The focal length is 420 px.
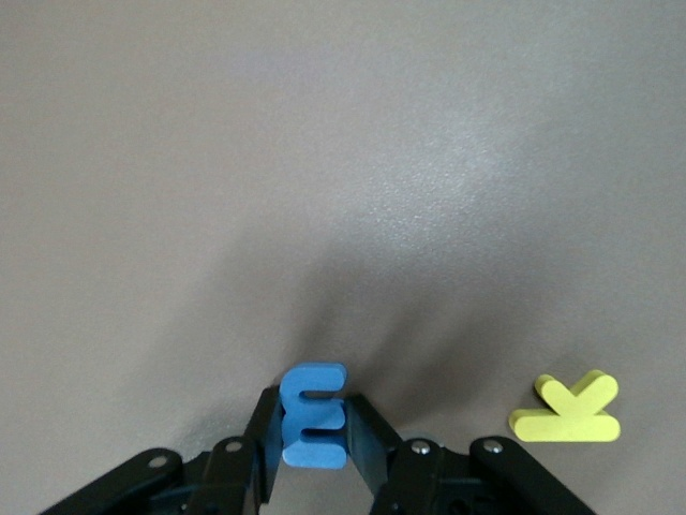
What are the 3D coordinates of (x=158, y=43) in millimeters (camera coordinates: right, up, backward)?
(-72, 83, -158)

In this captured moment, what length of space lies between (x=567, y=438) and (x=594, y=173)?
0.090 m

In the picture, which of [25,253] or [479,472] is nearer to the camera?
[479,472]

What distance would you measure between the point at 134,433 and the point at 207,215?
9.0 cm

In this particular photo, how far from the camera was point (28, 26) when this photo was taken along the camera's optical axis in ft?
0.538

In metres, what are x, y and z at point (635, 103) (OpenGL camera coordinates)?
(0.099, 0.053, -0.140)

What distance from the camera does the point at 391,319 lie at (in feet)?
0.489

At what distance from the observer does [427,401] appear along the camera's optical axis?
0.486ft

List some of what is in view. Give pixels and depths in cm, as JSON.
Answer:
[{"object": "blue letter", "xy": [314, 416], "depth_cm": 14.2}]

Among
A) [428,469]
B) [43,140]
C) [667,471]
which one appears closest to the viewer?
[428,469]

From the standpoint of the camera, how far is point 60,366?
0.163 metres

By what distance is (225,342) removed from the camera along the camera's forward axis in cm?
15.6

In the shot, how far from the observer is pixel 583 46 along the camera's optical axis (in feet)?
0.466

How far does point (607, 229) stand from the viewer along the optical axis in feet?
0.463

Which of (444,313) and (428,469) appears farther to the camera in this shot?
(444,313)

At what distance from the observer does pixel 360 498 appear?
0.088 metres

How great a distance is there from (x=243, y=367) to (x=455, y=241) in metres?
0.090

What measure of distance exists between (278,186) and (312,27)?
0.196 feet
